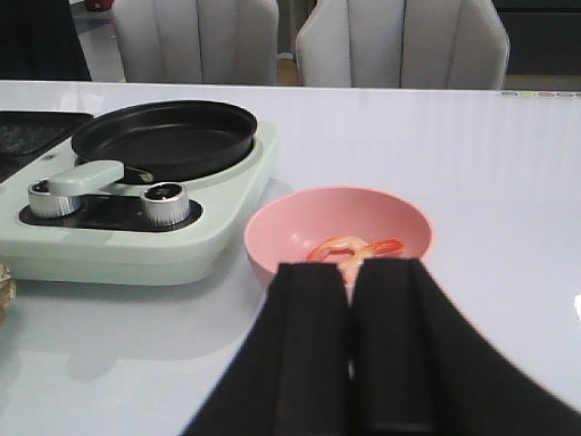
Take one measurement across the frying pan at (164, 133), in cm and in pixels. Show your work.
Real span ≈ 15.4 cm
Edge pixels: (73, 148), (253, 136)
Apparent span = sqrt((253 - 73)^2 + (148 - 136)^2) = 180 px
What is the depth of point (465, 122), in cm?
76.3
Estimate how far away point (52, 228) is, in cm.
39.6
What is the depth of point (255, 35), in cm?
172.7
